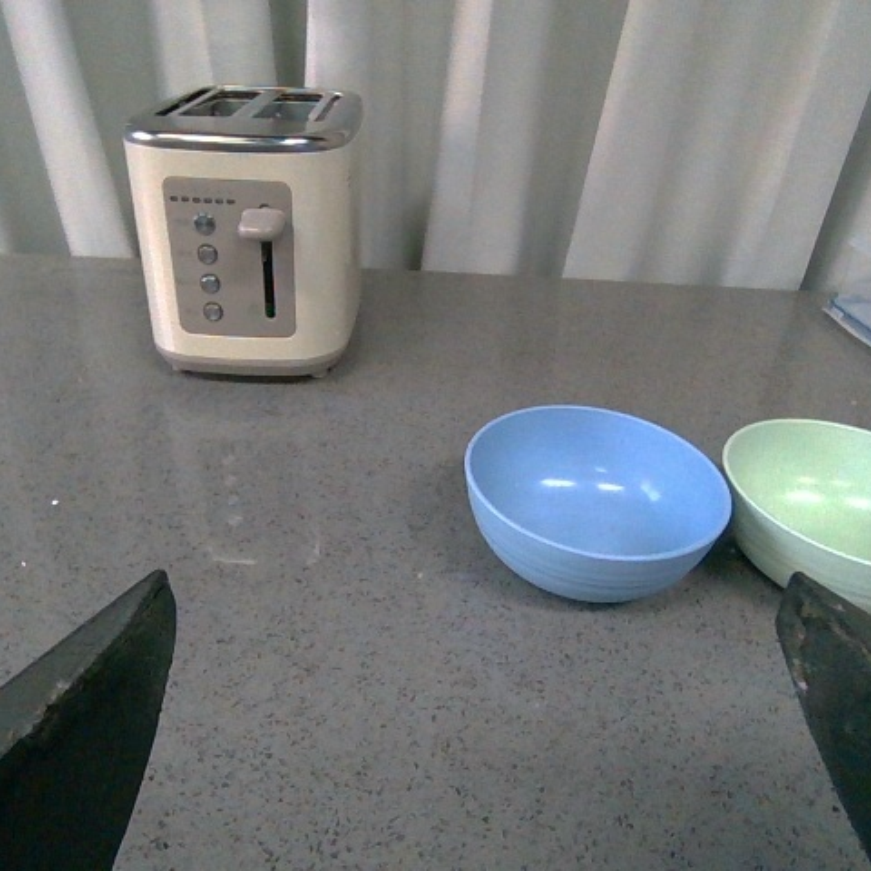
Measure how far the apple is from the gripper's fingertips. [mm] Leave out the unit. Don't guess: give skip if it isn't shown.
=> skip
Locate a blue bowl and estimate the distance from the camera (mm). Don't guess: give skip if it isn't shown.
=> (597, 499), 414 millimeters
